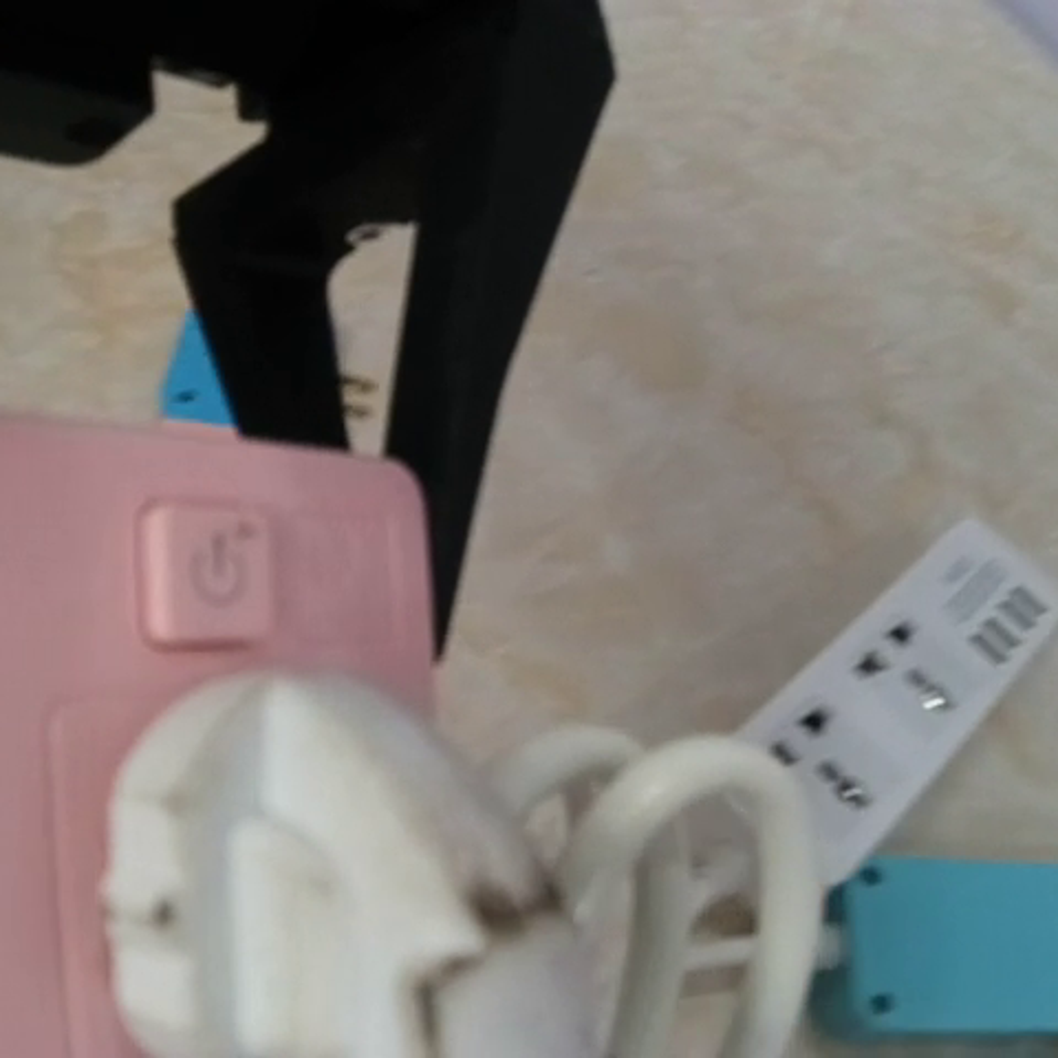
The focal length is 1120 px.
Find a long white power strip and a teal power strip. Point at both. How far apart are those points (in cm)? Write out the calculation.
Long white power strip: at (884, 706), depth ≈ 34.0 cm
Teal power strip: at (962, 948), depth ≈ 29.1 cm
Difference in the image plane ≈ 6.3 cm
Depth difference = 34.0 - 29.1 = 4.9 cm
Total distance = sqrt(difference in the image plane^2 + depth difference^2) = sqrt(6.3^2 + 4.9^2) = 8.0 cm
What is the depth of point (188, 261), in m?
0.15
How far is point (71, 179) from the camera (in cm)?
46.4
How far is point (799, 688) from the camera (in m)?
0.34
